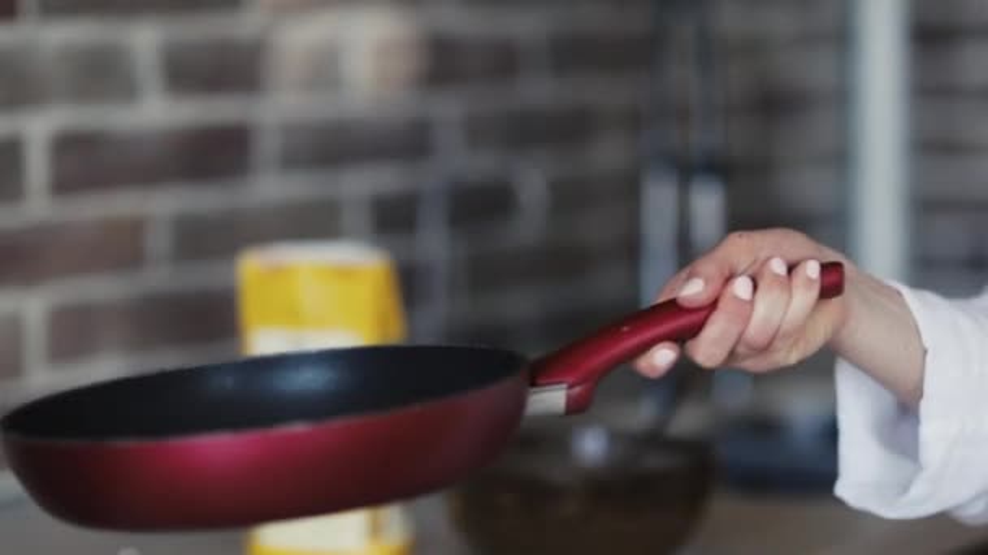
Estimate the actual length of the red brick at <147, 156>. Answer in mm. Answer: 172
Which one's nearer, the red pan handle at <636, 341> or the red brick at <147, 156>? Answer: red pan handle
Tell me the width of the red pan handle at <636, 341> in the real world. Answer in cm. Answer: 2.3
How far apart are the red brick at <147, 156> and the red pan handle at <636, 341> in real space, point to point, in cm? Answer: 94.1
